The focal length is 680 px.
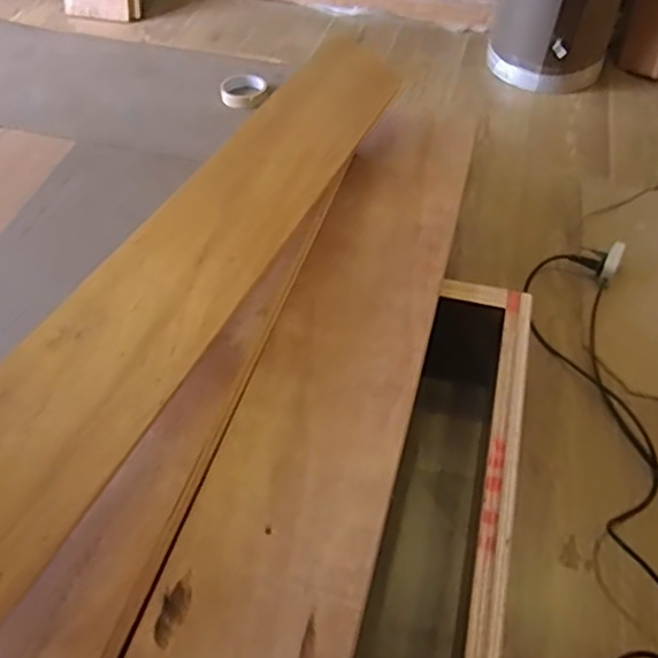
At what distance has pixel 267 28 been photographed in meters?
1.876

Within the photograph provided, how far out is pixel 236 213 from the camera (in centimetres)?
86.9

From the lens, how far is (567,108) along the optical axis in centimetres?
158.4

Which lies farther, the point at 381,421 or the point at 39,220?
the point at 39,220

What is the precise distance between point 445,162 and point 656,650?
29.40 inches

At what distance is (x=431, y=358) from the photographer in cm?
112.0

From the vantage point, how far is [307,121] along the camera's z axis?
0.989 m

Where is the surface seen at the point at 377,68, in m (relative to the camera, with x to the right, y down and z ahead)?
(0.083, -0.439, 1.112)

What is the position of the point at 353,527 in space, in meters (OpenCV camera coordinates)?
(0.027, 0.201, 0.720)

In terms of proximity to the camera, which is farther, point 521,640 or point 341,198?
point 341,198

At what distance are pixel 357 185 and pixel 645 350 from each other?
22.09 inches

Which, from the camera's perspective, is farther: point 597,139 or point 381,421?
point 597,139

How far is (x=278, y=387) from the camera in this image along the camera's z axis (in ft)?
2.722

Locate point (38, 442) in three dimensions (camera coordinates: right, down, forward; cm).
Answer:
(-26.6, 10.2, 65.9)

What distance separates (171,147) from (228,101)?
0.166 meters

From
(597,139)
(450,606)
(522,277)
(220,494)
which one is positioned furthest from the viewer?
(597,139)

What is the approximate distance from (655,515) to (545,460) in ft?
0.532

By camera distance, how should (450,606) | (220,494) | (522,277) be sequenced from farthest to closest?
1. (522,277)
2. (450,606)
3. (220,494)

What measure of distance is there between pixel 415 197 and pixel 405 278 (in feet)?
0.618

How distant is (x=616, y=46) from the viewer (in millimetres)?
1677

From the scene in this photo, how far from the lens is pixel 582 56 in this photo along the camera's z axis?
61.27 inches

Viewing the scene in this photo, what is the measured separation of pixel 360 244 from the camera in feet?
3.222

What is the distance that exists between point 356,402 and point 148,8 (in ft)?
5.368
